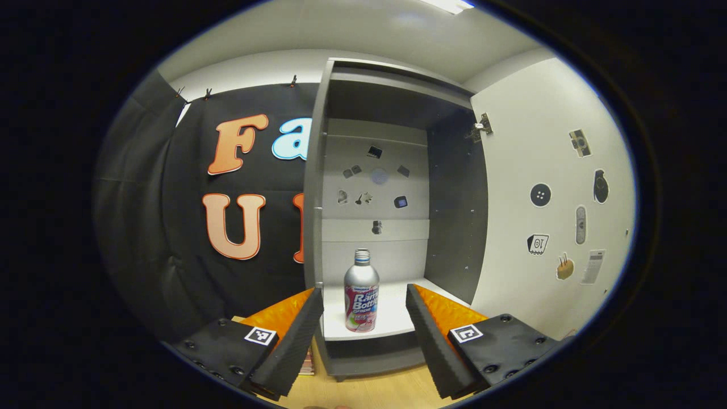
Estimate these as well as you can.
What depth would a depth sensor at the camera report for the point at (286, 163)? Tell me briefly.
Answer:
The point at (286, 163) sits about 69.2 centimeters away.
What depth would a depth sensor at the camera report for the point at (420, 283)? Tell me briefly.
Answer:
The point at (420, 283) sits about 53.2 centimeters away.
What depth would a depth sensor at the camera report for the point at (280, 237)? Tell me briefly.
Answer:
The point at (280, 237) sits about 66.8 centimeters away.
What depth would a depth sensor at the camera report for the point at (308, 122)? Tell me briefly.
Answer:
The point at (308, 122) sits about 72.8 centimeters away.
